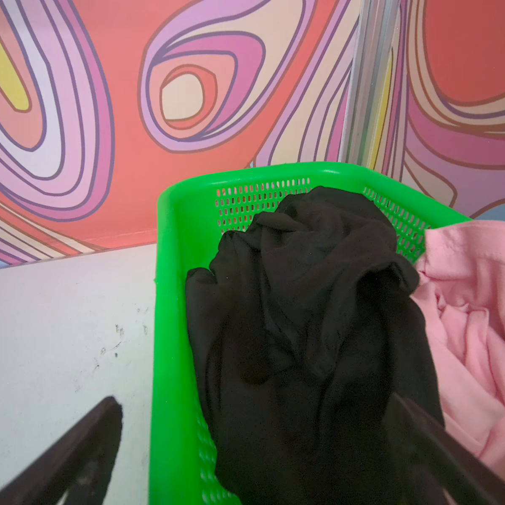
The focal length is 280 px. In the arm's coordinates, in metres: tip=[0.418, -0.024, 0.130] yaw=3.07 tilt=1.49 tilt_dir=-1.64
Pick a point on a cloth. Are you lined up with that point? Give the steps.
Cloth: pixel (309, 426)
Spot straight below the gripper: (252, 490)
Gap right in the image ≈ 0.033 m
Gap up in the image ≈ 0.036 m
Image right, in the arm's axes = (cos(yaw), sin(yaw)) = (cos(3.07), sin(3.07)) = (-0.997, 0.072)
Image up, in the arm's axes = (-sin(yaw), cos(yaw)) = (-0.072, -0.997)
Move = gap right × image right + gap up × image up = 0.033 × (-0.997, 0.072) + 0.036 × (-0.072, -0.997) = (-0.035, -0.034) m
Goal = tip + move = (0.418, -0.024) + (-0.035, -0.034) = (0.383, -0.058) m
Length of the move = √((-0.035)² + (-0.034)²) = 0.049 m
Lined up (within 0.02 m)? 0.049 ≥ 0.02, so no
